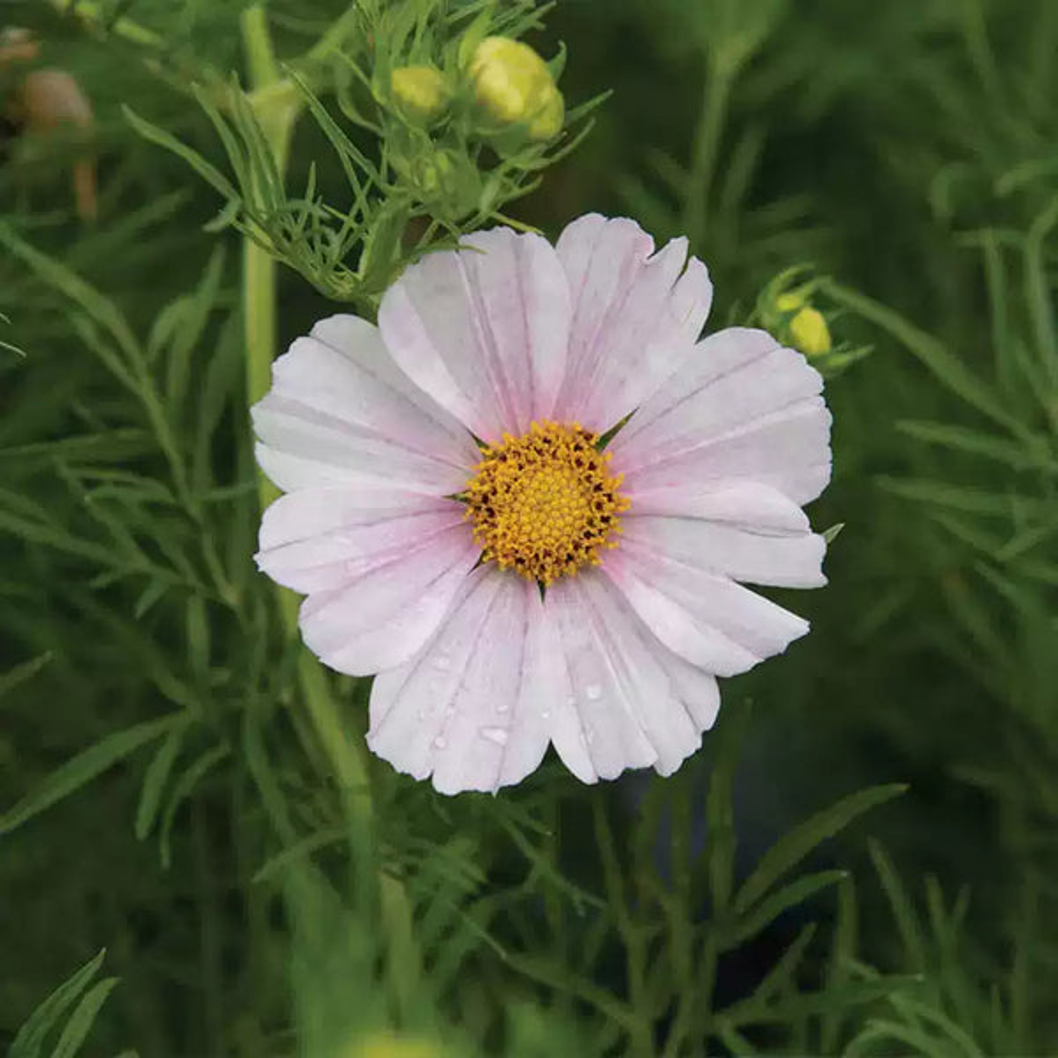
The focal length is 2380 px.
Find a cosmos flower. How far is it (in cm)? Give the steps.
Position in the image: (540, 501)
Edges: (323, 660), (767, 337)
Apparent size = sqrt((767 - 323)^2 + (660 - 337)^2) = 549 px
Real size: about 6.8 cm
Distance from the camera = focal length * real size / apparent size = 2380 * 6.8 / 549 = 29.5 cm
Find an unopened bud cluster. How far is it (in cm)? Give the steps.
Position in the image: (487, 90)
Edges: (390, 85), (561, 96)
Apparent size = sqrt((561 - 390)^2 + (96 - 85)^2) = 171 px
Real size: about 1.9 cm
Distance from the camera = focal length * real size / apparent size = 2380 * 1.9 / 171 = 26.4 cm
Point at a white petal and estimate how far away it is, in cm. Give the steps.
Position in the image: (355, 418)
Edges: (274, 383), (471, 466)
Apparent size = sqrt((471 - 274)^2 + (466 - 383)^2) = 214 px
Real size: about 2.6 cm
Distance from the camera = focal length * real size / apparent size = 2380 * 2.6 / 214 = 28.9 cm
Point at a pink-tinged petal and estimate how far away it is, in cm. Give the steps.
Position in the image: (732, 422)
Edges: (610, 445), (824, 404)
Apparent size = sqrt((824 - 610)^2 + (445 - 404)^2) = 218 px
Real size: about 2.7 cm
Distance from the camera = focal length * real size / apparent size = 2380 * 2.7 / 218 = 29.5 cm
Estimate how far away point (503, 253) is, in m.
0.28
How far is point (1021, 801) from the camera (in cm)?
38.6
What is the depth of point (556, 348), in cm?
29.1
